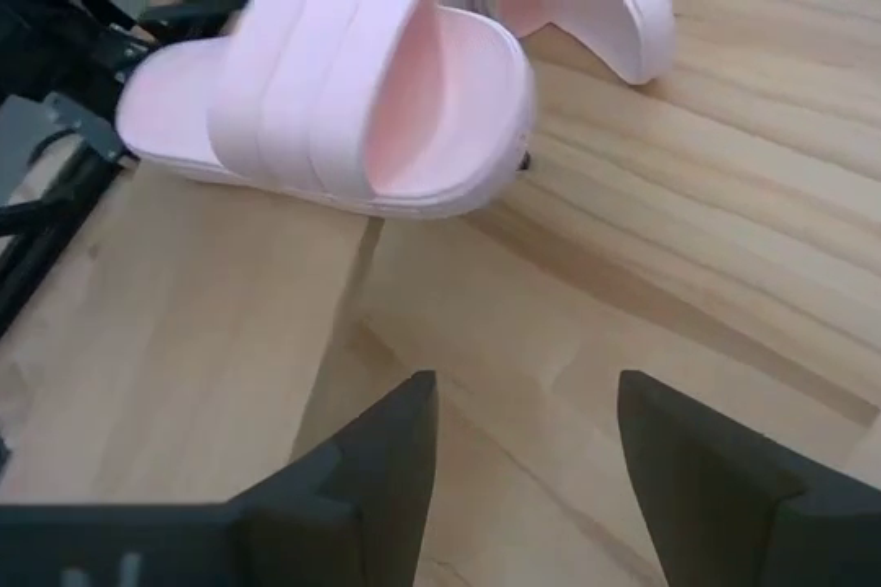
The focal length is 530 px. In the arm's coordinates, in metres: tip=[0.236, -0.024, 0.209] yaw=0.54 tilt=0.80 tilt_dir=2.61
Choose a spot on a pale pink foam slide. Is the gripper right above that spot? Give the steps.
Pale pink foam slide: pixel (353, 106)
Going straight down, the gripper lands at: (679, 444)
Gap right in the picture ≈ -0.081 m
Gap up in the picture ≈ 0.117 m
Picture right, in the arm's axes = (cos(yaw), sin(yaw)) = (cos(0.54), sin(0.54)) = (0.858, 0.514)
Picture up, in the arm's axes = (-sin(yaw), cos(yaw)) = (-0.514, 0.858)
Move = gap right × picture right + gap up × picture up = -0.081 × (0.858, 0.514) + 0.117 × (-0.514, 0.858) = (-0.130, 0.059) m
Goal = tip + move = (0.236, -0.024) + (-0.130, 0.059) = (0.106, 0.035) m
Distance to move = √((-0.130)² + 0.059²) = 0.143 m
Lined up (within 0.02 m)? 0.143 ≥ 0.02, so no
